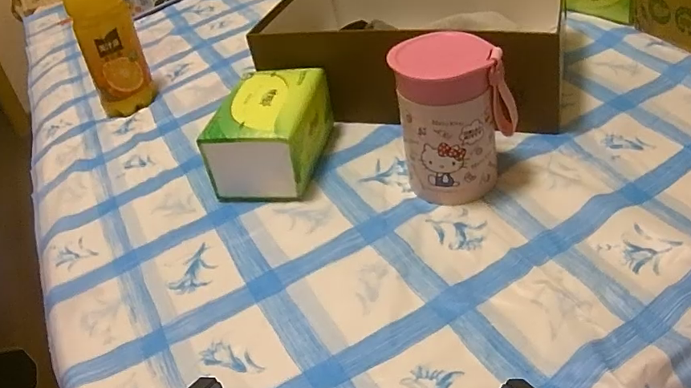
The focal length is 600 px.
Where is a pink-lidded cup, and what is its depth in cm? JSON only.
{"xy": [449, 76], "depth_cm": 46.6}
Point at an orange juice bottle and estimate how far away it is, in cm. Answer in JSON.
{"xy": [97, 7], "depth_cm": 71.6}
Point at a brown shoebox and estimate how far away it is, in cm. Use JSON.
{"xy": [311, 11], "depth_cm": 77.4}
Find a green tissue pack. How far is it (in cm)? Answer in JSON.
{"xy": [266, 134], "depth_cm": 55.0}
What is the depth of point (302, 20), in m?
0.757
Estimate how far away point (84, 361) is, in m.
0.485
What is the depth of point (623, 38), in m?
0.733
